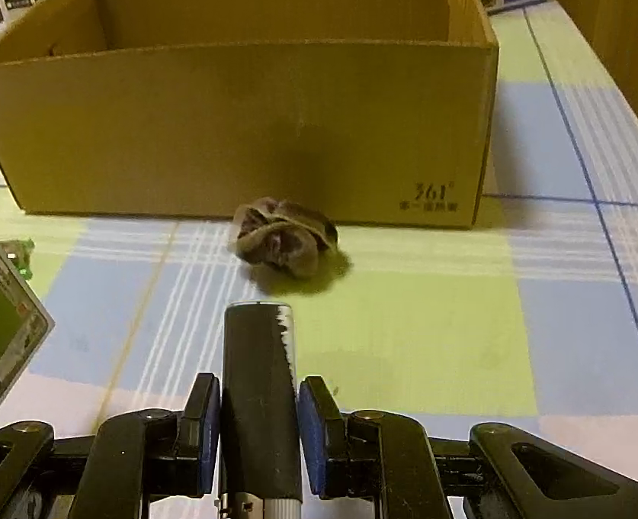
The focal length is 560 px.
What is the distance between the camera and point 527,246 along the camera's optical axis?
14.03 inches

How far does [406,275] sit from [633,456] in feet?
0.560

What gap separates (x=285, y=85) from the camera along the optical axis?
30.2 cm

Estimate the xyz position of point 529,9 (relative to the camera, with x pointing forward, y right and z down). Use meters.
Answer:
(0.638, 0.272, -0.311)

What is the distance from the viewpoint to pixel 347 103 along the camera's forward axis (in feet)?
1.009

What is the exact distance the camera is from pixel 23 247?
36.2 cm

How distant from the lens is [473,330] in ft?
1.020

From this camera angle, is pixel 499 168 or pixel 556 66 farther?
pixel 556 66

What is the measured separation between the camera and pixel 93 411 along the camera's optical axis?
0.912 ft

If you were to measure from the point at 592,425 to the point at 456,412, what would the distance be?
0.074 m

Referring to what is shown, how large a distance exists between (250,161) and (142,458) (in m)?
0.279

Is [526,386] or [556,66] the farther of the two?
[556,66]

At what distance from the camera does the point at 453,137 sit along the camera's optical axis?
1.042 ft

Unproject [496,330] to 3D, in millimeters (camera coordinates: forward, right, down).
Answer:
(310, 101, 40)

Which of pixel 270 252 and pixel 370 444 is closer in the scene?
pixel 370 444

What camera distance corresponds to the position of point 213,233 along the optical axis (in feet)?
1.233

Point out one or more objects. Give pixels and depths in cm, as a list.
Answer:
- brown hair scrunchie (286, 240): 31.7 cm
- black lighter (260, 396): 14.3 cm
- cardboard box (245, 121): 32.1 cm

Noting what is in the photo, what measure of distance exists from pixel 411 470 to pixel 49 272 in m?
0.338
